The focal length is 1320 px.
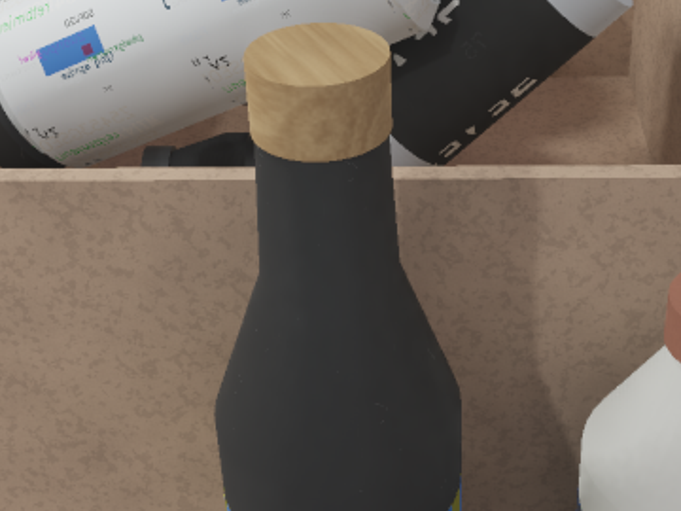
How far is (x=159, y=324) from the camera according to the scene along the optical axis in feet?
1.239

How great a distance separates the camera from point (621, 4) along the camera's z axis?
41.5 centimetres

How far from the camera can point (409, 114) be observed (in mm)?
435

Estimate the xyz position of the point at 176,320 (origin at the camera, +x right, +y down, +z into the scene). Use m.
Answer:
(-0.046, 0.018, 0.377)

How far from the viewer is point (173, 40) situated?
40.0 centimetres

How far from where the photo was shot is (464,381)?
383 mm

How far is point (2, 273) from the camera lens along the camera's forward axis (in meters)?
0.371

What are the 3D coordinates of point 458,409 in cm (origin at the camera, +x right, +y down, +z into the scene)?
(2.8, 3.7, 31.6)

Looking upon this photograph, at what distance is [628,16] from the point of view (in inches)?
28.89

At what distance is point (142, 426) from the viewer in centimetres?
40.0

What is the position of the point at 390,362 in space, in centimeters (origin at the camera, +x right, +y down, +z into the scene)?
(1.1, 2.4, 29.4)

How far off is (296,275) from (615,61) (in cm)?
50.9

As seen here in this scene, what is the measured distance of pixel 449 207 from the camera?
1.148 ft
